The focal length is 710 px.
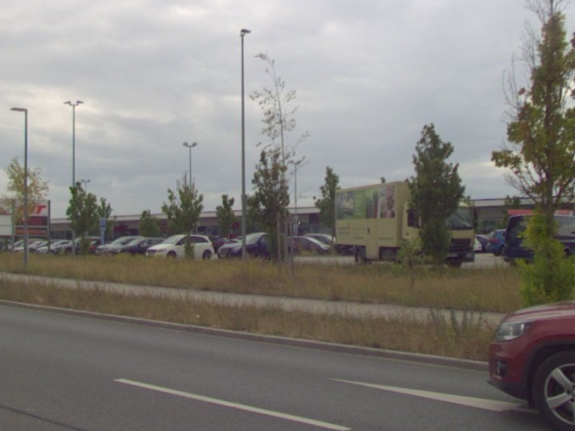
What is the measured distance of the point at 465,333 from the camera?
420 inches

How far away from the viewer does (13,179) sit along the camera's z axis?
116 ft

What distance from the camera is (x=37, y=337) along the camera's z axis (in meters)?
11.3

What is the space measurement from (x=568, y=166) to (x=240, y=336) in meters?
5.48

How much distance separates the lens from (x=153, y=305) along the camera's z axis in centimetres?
1522

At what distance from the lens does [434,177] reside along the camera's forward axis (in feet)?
81.1

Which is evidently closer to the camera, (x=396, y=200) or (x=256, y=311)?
(x=256, y=311)

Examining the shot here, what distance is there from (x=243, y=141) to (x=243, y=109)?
146cm

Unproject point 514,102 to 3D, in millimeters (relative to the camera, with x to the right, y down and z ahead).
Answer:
(3127, -1517, 10130)

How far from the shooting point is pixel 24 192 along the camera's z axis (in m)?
30.4

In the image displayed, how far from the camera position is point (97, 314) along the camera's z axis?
14835 mm

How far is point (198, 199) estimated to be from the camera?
115ft

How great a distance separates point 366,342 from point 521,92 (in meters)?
4.07

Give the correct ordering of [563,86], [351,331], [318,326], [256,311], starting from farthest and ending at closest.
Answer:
[256,311] → [318,326] → [351,331] → [563,86]

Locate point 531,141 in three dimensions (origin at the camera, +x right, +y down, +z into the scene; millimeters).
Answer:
(3350, -987, 10128)

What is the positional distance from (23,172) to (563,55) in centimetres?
3095

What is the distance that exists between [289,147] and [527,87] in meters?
11.8

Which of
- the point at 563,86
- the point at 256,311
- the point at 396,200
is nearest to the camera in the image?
the point at 563,86

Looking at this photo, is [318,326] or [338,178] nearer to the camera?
[318,326]

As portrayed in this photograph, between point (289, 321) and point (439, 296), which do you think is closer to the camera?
point (289, 321)

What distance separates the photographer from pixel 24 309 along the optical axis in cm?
1626

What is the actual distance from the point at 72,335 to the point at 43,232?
4574cm

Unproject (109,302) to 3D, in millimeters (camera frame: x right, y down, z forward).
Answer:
(-4017, 1902, 15680)
